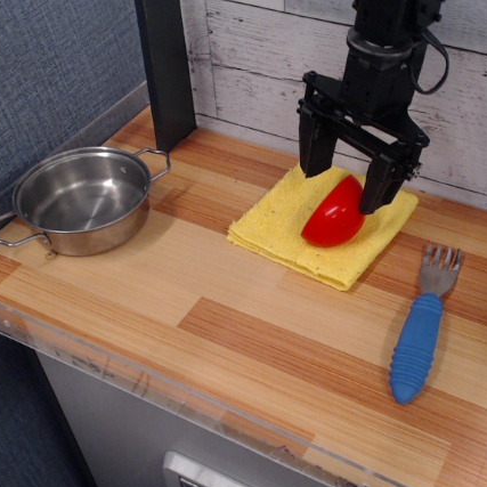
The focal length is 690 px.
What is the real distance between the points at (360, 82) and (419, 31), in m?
0.046
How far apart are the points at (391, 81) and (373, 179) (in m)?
0.062
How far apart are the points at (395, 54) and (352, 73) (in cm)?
3.2
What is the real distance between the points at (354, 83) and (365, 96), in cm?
1.1
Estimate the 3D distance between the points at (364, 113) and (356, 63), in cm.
3.1
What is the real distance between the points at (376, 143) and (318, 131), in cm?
4.5
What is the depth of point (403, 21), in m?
0.398
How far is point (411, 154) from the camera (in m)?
0.435
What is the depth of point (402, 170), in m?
0.443
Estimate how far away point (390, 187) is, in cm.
47.4
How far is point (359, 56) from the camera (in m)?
0.409
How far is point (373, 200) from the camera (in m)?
0.459
